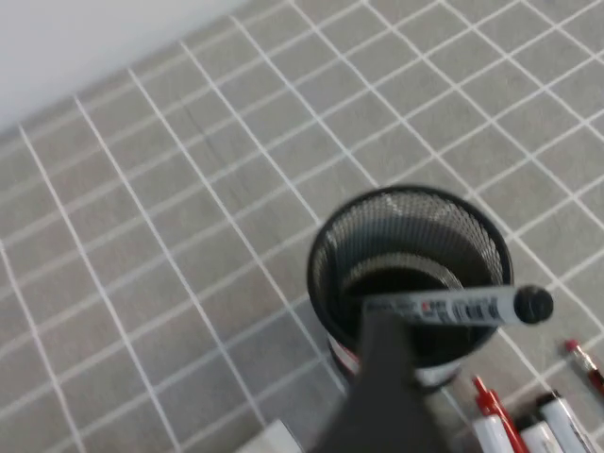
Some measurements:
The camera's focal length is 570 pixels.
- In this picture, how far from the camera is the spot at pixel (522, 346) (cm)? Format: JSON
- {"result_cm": 33.5}
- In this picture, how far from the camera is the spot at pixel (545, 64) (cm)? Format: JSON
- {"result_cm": 42.2}
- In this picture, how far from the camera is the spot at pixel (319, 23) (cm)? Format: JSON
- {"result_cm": 47.2}
